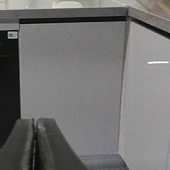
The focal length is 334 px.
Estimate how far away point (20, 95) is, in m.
1.480
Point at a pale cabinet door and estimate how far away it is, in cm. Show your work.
Pixel: (70, 85)
Edge pixels: (20, 87), (121, 88)
Span in the image = sqrt((121 - 20)**2 + (88 - 87)**2) = 101 px
Real span ~ 45.4 cm
Depth = focal length * real span / span in the image = 334 * 45.4 / 101 = 150.1 cm
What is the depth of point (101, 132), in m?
1.579
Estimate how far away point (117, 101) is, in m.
1.532
